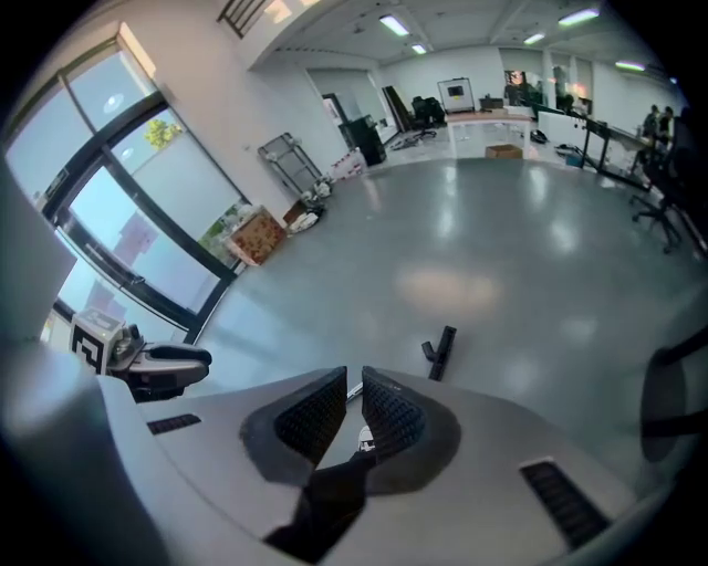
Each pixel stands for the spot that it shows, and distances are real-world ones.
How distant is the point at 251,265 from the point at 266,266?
41.7 centimetres

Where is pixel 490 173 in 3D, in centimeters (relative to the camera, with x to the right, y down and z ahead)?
(129.1, -107.7, 114.9)

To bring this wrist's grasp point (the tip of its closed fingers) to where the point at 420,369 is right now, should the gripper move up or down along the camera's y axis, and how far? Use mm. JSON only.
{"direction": "down", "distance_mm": 291}

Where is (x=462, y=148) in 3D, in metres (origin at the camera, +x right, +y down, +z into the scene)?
(1.467, -1.867, 1.652)

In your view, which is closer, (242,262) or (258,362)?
(258,362)

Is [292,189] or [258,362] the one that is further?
[292,189]

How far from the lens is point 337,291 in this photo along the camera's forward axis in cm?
107.9

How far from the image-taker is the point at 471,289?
71.0cm

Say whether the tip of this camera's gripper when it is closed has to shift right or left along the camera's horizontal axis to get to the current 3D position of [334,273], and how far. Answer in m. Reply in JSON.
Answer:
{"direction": "left", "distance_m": 0.136}

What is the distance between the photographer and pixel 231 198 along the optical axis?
1842 mm

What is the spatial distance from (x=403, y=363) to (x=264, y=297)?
50.86 inches

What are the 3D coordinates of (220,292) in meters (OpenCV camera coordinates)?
(-1.796, 0.081, 1.907)

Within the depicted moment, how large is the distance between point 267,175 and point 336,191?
1.022 metres

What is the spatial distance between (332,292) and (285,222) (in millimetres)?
1739

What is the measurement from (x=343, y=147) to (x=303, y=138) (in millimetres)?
1061

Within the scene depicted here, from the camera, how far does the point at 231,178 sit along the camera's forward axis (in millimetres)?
1717

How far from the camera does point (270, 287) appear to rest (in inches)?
58.29

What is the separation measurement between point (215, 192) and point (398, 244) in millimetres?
2377

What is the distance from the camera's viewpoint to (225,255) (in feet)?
6.323

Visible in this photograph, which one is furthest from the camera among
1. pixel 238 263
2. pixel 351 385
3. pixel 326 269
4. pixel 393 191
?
pixel 238 263

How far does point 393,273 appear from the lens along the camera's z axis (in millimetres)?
972

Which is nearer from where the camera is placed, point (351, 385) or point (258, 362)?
point (351, 385)

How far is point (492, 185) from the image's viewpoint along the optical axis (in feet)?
3.421

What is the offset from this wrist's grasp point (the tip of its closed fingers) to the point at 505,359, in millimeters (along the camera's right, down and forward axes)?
(589, 232, 382)

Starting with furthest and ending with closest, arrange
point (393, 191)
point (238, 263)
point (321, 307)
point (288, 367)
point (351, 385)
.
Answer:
point (238, 263), point (393, 191), point (321, 307), point (288, 367), point (351, 385)

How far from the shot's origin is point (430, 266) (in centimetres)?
88.4

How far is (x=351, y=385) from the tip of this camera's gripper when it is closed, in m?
0.718
